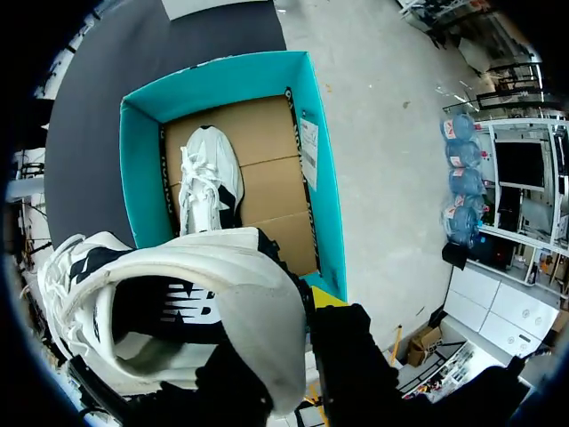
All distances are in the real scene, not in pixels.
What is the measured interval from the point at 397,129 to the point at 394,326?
2.04m

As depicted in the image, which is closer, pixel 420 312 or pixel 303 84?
pixel 303 84

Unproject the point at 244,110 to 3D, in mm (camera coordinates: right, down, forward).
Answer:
(-105, -215, 317)

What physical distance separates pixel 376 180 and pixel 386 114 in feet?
1.89

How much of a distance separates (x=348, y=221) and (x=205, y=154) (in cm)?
114.3

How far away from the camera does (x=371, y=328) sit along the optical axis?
158.2cm

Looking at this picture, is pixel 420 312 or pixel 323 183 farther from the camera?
pixel 420 312

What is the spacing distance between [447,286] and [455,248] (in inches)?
30.08

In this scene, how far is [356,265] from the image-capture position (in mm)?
1370

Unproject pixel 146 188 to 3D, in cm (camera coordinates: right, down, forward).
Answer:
(-24.0, -4.9, 22.1)

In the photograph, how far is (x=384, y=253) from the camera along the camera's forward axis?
1421 millimetres

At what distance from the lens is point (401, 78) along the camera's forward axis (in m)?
1.20

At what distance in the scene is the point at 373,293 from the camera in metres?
1.48

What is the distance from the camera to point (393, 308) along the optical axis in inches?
63.13

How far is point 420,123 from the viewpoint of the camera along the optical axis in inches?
51.76

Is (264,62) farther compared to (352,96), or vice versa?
(352,96)

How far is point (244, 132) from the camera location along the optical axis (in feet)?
1.07

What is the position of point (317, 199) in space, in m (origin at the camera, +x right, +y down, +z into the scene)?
(0.032, -0.031, 0.301)

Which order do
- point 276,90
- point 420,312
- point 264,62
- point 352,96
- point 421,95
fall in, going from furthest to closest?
point 420,312
point 421,95
point 352,96
point 276,90
point 264,62

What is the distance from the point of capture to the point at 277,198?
36.7cm

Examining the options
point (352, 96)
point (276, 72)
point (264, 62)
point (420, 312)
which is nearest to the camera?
point (264, 62)

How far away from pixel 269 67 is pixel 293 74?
2.01 inches

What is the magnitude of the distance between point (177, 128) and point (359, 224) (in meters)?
1.25
